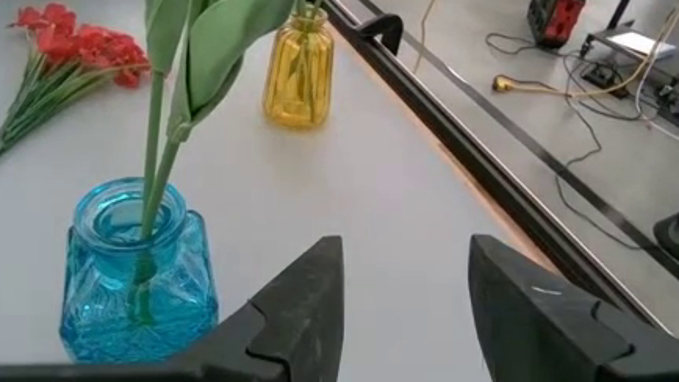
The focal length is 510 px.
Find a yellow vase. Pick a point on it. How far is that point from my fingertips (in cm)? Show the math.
Where the fingertips would meet: pixel (410, 262), depth: about 10.9 cm
Yellow vase: pixel (298, 85), depth: about 48.3 cm
Ahead = object depth - fingertip depth = 48.3 - 10.9 = 37.4 cm
Right of the fingertips: about -7.0 cm
Down from the fingertips: about -10.3 cm
Total distance = sqrt(ahead^2 + right^2 + down^2) = sqrt(37.4^2 + (-7.0)^2 + (-10.3)^2) = 39.4 cm
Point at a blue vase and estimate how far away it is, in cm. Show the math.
Location: (138, 288)
Opposite edges: (66, 270), (210, 270)
Apparent size = 210 - 66 = 144 px
True size: about 6.4 cm
Distance from the camera = focal length * true size / apparent size = 510 * 6.4 / 144 = 22.7 cm
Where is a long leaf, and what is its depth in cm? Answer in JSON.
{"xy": [246, 14], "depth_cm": 12.0}
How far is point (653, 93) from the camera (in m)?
3.14
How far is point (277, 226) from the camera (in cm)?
40.6
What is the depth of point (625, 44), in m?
3.30
